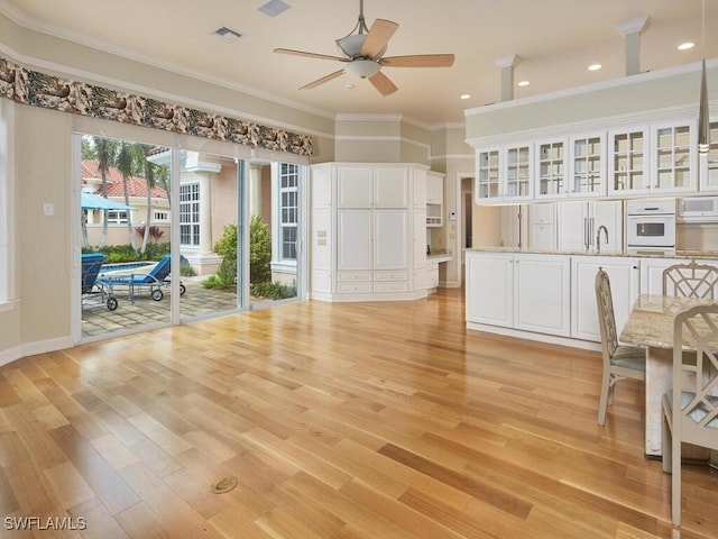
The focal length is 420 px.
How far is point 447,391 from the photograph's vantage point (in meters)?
3.12

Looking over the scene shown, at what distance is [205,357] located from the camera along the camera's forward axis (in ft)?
13.0

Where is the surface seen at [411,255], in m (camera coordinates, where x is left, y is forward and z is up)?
(-0.89, 7.11, 0.24)

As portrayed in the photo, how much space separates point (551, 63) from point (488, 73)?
2.50ft

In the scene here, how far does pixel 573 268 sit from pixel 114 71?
211 inches

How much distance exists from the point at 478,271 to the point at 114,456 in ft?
12.8

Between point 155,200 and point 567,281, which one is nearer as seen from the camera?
point 567,281

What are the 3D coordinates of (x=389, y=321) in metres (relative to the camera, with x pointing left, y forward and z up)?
(-0.41, 5.48, -0.69)

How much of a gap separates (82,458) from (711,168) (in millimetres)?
5370

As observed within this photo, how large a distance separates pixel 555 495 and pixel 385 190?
5.64 meters

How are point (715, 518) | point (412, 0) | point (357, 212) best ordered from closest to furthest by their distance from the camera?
point (715, 518), point (412, 0), point (357, 212)

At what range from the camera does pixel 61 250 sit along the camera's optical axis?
13.9ft

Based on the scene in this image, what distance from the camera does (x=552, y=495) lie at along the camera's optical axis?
1888mm

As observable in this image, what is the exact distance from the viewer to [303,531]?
1672 mm

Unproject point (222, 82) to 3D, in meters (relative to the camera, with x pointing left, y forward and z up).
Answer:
(1.85, 5.64, 2.53)

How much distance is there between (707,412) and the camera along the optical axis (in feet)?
5.60

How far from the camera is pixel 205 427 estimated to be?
2.57 metres

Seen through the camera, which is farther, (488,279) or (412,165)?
(412,165)

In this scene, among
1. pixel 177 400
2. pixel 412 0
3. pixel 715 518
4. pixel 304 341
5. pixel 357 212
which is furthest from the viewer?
pixel 357 212

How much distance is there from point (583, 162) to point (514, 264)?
1311mm

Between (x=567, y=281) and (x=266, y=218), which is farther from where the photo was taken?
(x=266, y=218)

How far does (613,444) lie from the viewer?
2.34m

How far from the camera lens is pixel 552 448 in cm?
230
